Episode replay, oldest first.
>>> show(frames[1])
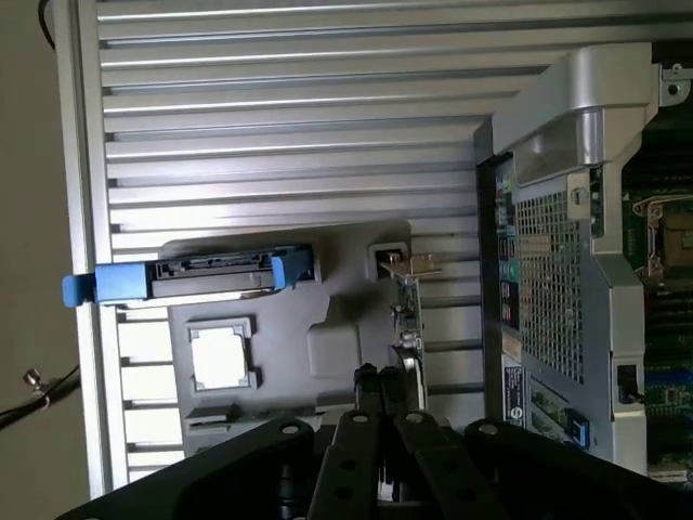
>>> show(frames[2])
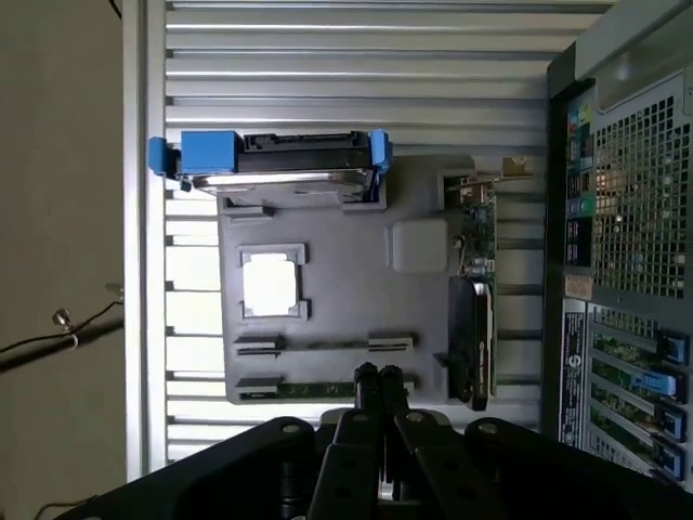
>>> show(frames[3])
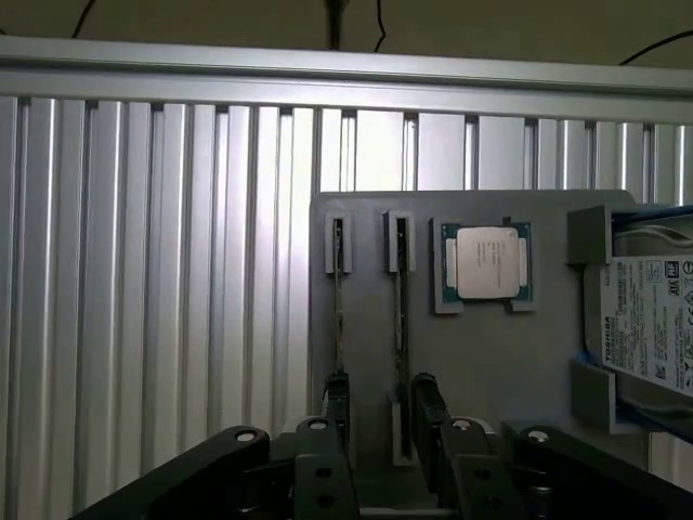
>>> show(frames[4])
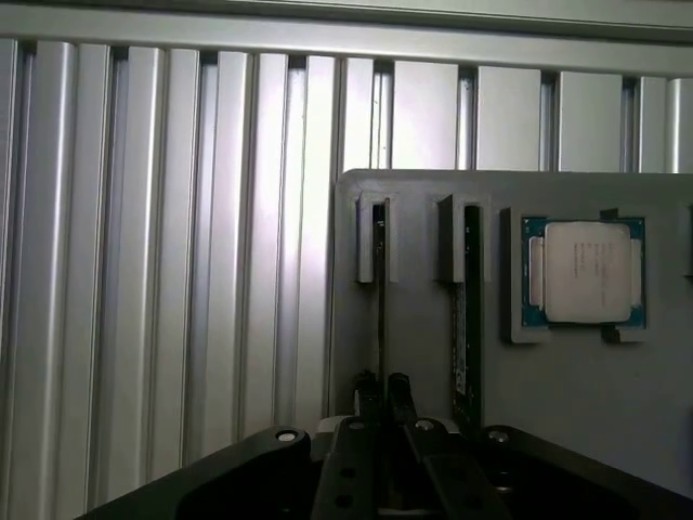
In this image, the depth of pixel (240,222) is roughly 193 millimeters.
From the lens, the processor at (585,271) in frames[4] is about 174 millimeters away.
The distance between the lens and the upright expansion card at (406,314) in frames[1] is 308 millimeters.
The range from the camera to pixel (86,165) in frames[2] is 1213 millimeters.
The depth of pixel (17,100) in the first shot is 1210 millimeters.
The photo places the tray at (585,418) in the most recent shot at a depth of 186 millimeters.
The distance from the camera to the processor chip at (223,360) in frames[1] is 358 millimeters.
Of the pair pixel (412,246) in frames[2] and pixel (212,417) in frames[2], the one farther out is pixel (212,417) in frames[2].
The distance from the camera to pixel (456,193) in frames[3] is 265 millimeters.
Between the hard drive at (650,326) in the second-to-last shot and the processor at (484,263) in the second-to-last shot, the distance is 86 millimeters.
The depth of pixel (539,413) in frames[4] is 186 millimeters.
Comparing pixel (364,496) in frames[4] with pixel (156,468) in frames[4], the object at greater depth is pixel (156,468) in frames[4].
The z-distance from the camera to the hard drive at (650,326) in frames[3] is 205 millimeters.
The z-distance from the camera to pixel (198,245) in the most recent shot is 192 millimeters.
